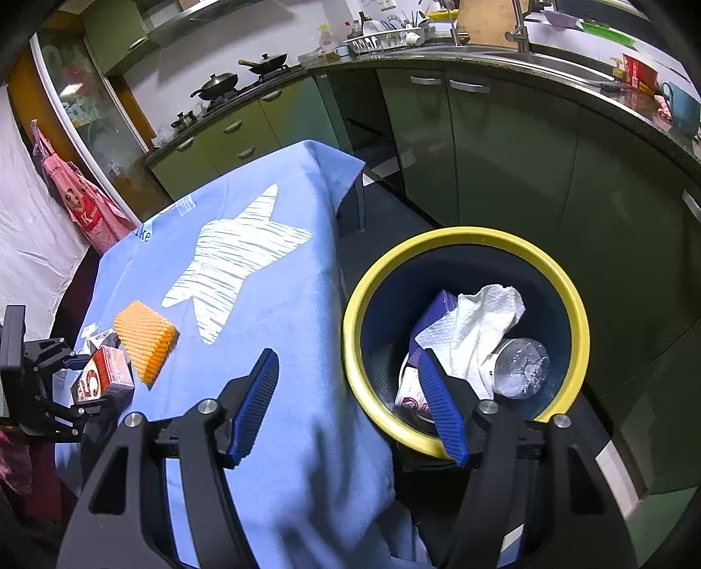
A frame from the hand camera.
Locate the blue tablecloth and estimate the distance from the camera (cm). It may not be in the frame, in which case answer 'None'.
(x=280, y=306), 21.9 centimetres
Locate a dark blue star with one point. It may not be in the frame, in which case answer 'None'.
None
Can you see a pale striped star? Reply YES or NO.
YES
